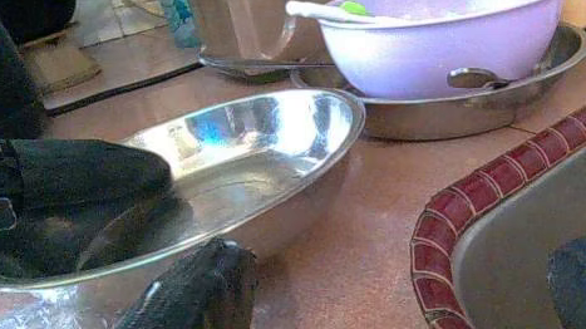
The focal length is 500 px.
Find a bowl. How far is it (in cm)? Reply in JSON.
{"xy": [492, 18], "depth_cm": 24.1}
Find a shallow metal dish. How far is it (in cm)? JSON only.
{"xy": [469, 114], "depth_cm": 26.0}
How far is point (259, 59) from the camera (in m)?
0.406
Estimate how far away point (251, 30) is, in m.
0.397
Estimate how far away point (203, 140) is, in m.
0.271
